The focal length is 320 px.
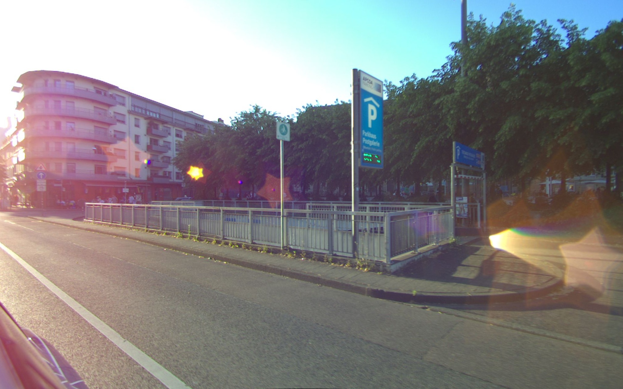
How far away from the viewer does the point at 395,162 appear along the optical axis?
16994 millimetres

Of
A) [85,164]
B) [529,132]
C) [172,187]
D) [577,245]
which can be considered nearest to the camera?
[577,245]

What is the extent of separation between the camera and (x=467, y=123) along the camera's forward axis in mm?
12954

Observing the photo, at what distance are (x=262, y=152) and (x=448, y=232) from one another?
58.7 ft

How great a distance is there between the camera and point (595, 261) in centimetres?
677

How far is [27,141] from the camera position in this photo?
45118mm

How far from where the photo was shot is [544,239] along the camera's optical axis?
1051 cm

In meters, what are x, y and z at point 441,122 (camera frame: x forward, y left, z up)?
(14.20, -5.90, 3.05)

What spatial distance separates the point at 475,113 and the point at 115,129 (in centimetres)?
5386

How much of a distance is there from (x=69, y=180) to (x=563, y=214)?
52904 millimetres

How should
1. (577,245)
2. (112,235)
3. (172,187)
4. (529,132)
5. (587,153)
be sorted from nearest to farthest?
(577,245)
(587,153)
(529,132)
(112,235)
(172,187)

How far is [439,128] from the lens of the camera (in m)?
14.5

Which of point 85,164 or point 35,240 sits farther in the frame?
point 85,164

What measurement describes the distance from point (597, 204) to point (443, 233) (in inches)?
252

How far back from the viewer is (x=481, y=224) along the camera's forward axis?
1210 cm

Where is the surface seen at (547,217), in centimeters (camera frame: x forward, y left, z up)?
(1176, -875, -86)

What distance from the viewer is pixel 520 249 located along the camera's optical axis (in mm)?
8715

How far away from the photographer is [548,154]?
11519 mm

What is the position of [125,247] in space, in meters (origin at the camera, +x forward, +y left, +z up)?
(9.95, 5.57, -1.62)

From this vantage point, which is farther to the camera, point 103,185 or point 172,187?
point 172,187

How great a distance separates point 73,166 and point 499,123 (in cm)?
5235

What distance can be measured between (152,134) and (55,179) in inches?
677

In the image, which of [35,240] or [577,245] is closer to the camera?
[577,245]
